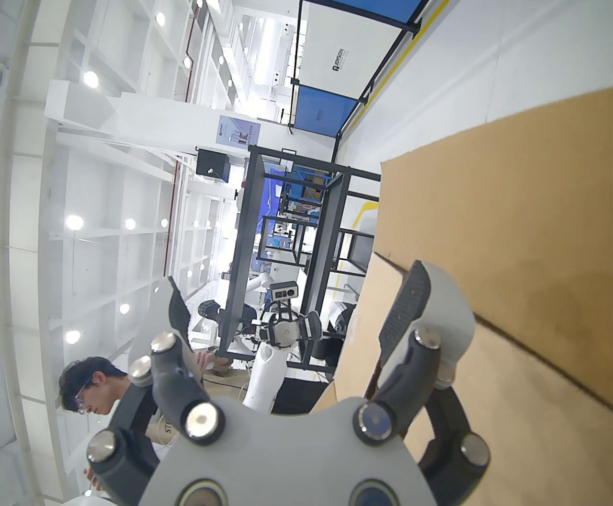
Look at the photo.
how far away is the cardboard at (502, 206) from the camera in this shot 4.7 inches, roughly.
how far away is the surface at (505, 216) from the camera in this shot 4.6 inches, roughly.
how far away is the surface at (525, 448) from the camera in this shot 3.9 inches, roughly.
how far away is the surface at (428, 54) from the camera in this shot 69.5 inches, roughly.
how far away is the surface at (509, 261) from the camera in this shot 4.7 inches, roughly.
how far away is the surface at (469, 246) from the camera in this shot 5.5 inches, roughly.
